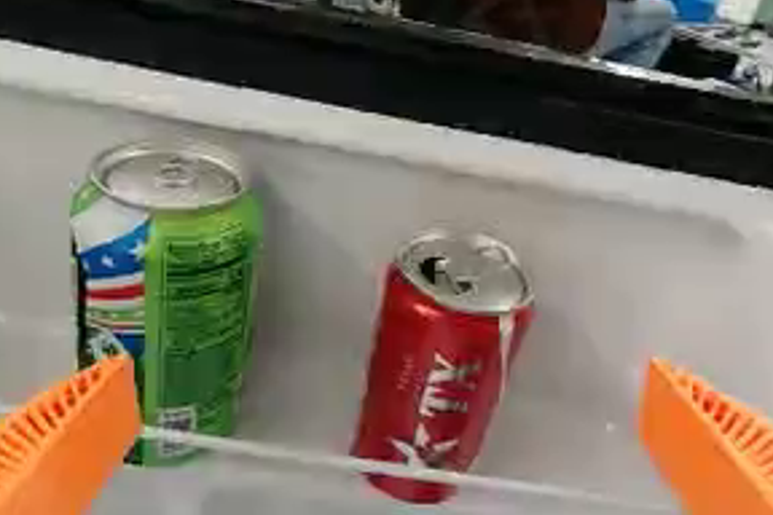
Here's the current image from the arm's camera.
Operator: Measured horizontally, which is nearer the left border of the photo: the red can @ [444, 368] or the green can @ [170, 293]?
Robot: the green can
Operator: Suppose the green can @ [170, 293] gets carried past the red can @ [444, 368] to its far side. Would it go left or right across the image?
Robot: right
